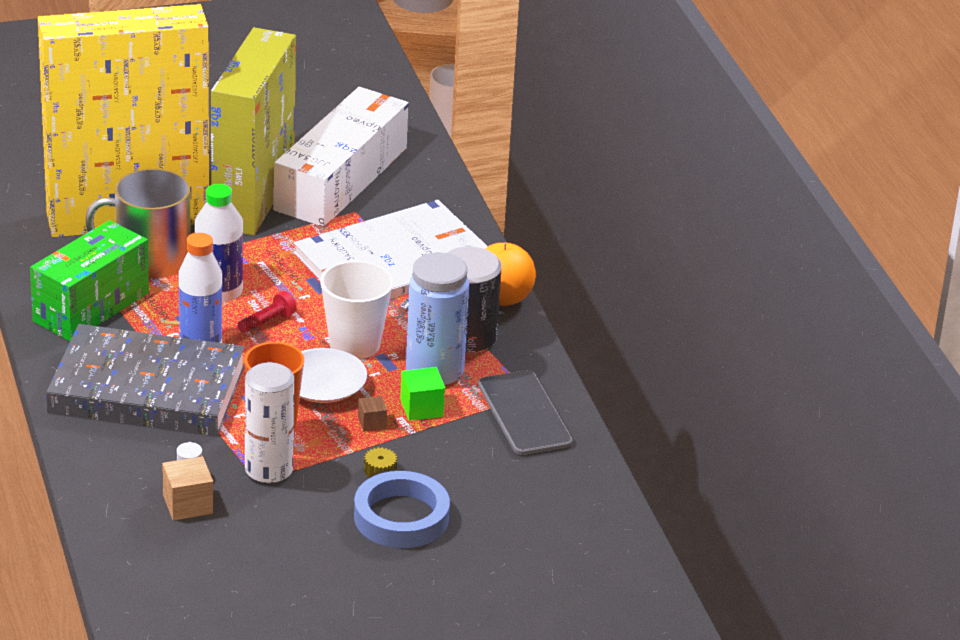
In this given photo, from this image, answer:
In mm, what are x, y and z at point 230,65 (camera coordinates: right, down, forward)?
(-307, -313, 3572)

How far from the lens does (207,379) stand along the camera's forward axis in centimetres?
333.0

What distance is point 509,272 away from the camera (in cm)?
348.5

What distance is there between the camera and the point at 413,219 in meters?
3.65

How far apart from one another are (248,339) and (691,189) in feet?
2.01

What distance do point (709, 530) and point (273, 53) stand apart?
2.740 feet

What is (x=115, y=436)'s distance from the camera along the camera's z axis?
3.29m

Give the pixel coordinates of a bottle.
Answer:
[224, 237]

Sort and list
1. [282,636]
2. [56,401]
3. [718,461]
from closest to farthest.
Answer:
[282,636]
[56,401]
[718,461]

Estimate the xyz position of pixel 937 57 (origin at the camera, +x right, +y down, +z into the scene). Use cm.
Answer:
(90.8, -52.1, 576.2)

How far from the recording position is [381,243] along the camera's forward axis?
3.60 m

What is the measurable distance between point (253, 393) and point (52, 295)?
373 mm

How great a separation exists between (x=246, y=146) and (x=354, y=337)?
0.31m

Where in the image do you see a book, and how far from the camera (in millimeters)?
(146, 380), 3323 millimeters

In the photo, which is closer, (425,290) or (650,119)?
(425,290)

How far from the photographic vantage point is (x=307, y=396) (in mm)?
3328

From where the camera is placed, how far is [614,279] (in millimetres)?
4009

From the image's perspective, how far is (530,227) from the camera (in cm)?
436.9

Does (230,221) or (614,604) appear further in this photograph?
(230,221)
